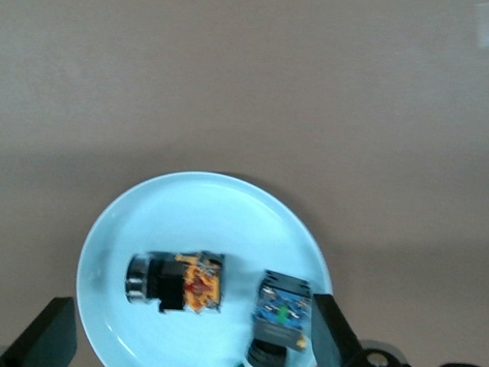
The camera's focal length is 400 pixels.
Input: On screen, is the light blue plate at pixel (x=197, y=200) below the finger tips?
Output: No.
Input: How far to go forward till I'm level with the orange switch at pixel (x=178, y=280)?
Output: 4.2 in or so.
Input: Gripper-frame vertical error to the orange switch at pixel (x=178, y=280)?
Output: Move 1.4 in down.
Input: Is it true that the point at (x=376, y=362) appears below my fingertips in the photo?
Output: Yes.
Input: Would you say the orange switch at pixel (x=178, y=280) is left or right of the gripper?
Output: For the orange switch at pixel (x=178, y=280), it's left.
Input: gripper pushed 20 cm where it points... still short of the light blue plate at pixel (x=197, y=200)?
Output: No
